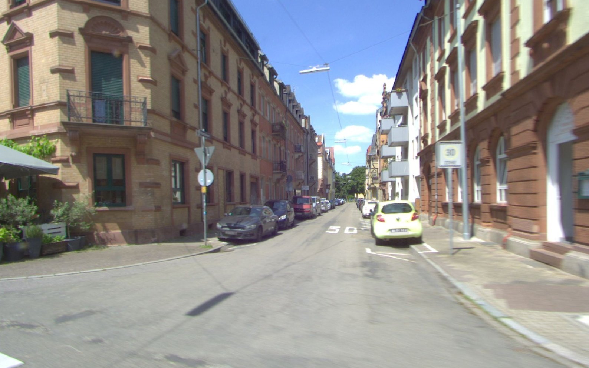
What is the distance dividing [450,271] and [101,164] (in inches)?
479

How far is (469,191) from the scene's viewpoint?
1455 cm

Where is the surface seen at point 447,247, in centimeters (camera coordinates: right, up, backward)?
(484, -193, -1141)

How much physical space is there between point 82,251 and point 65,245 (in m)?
0.55

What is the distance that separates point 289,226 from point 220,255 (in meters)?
12.8

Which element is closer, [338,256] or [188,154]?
[338,256]

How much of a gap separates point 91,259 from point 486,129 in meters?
13.1

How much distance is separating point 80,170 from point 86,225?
1.83m

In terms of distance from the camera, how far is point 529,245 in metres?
8.73

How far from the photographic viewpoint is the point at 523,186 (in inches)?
367

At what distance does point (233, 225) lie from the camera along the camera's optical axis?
46.6 feet

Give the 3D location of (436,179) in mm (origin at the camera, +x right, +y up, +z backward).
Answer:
(7710, 193, -19767)

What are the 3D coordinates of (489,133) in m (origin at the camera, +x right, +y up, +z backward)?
(6.45, 1.60, -12.13)

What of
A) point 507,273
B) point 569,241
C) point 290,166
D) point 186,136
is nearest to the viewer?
point 507,273

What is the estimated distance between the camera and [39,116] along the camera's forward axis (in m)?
12.9

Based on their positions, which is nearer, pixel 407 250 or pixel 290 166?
pixel 407 250

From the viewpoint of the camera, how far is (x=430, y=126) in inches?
815

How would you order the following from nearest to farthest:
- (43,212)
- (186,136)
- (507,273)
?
(507,273)
(43,212)
(186,136)

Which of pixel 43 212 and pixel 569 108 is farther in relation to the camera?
pixel 43 212

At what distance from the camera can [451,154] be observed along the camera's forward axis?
981cm

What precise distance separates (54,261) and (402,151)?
96.5 feet

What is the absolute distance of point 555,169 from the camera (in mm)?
8502

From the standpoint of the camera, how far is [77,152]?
12.3 metres
